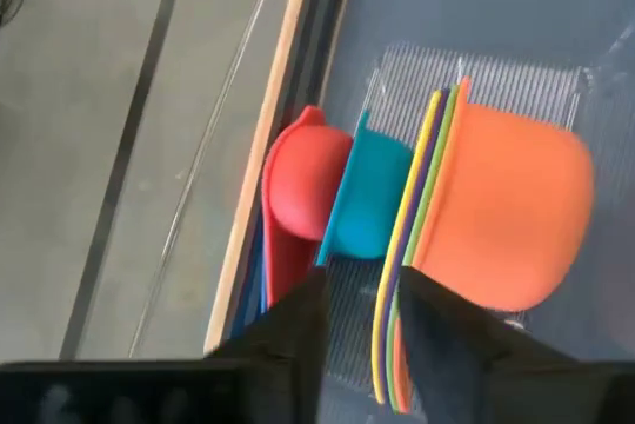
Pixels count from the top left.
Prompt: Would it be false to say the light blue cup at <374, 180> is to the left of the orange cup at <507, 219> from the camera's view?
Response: no

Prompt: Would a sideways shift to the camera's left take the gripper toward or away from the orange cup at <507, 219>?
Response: away from

